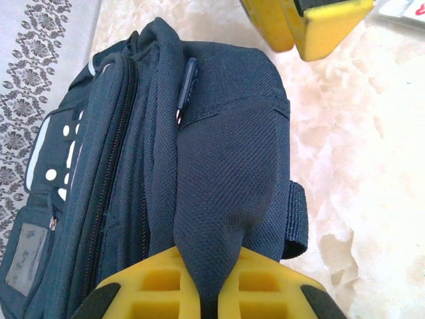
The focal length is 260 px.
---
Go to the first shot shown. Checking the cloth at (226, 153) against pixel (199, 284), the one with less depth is pixel (199, 284).
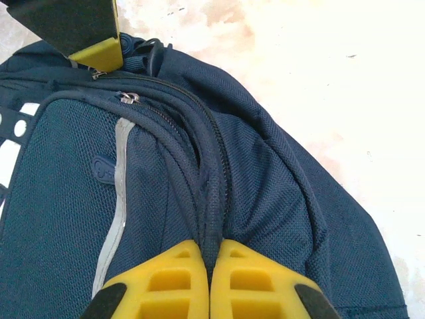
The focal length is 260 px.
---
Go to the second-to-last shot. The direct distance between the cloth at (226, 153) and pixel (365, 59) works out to 220 mm.
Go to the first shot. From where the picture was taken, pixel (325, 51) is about 141 mm away.
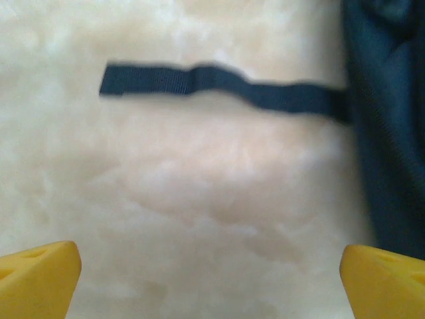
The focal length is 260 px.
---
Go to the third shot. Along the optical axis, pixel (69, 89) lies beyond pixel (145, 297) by 41 mm.
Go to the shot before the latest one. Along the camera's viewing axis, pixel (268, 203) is 124 mm out.
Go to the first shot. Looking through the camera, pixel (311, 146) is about 242 mm away.
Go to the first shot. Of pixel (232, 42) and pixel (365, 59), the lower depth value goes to pixel (365, 59).
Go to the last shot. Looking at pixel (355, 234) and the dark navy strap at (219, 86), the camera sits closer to pixel (355, 234).
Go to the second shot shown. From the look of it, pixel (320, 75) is 190 mm from the camera.
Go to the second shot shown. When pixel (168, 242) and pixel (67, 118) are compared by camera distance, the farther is pixel (67, 118).
